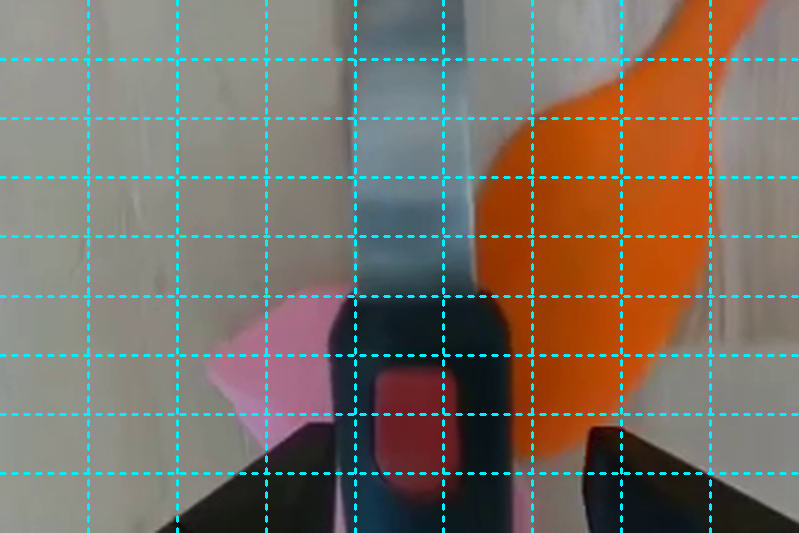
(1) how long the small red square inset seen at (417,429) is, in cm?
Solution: 1.9 centimetres.
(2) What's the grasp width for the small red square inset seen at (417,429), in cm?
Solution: 1.2 centimetres.
